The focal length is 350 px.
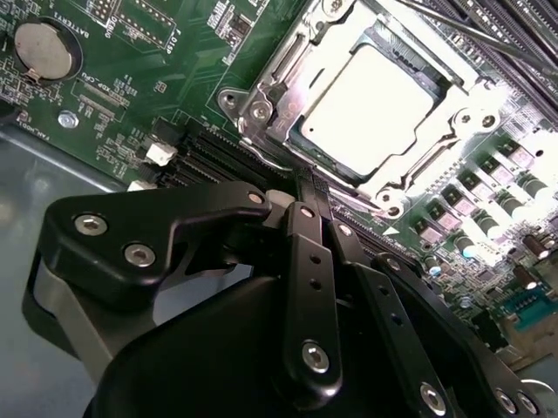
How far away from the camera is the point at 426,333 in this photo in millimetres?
98

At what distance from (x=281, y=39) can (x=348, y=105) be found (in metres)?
0.036

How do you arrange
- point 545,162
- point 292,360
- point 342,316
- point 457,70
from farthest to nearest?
point 545,162
point 457,70
point 342,316
point 292,360

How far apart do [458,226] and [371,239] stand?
0.147 feet

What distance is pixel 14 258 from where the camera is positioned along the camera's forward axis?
17.8cm

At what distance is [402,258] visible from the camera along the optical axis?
18.1cm

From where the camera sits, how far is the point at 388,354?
73 millimetres

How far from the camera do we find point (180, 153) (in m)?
0.144

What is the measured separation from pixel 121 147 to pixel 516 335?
238 millimetres

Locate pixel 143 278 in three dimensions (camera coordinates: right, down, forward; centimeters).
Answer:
(-2.7, 1.4, 6.8)

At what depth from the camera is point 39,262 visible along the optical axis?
7.2 cm

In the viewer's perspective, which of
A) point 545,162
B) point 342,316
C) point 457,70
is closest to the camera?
point 342,316

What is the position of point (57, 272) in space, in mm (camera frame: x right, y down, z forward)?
(-45, 14, 70)

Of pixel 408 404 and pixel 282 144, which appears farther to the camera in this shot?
pixel 282 144

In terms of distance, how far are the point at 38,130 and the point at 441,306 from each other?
17.3 centimetres

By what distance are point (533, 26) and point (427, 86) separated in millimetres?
40

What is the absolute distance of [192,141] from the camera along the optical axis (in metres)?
0.136

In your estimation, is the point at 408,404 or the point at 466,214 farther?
the point at 466,214

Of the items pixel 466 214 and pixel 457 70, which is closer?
pixel 457 70

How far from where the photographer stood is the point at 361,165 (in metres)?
0.149

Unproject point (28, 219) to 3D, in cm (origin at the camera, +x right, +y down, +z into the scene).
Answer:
(-11.9, 0.6, 16.3)

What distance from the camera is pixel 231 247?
0.109 meters

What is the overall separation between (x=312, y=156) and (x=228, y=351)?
10.3 centimetres
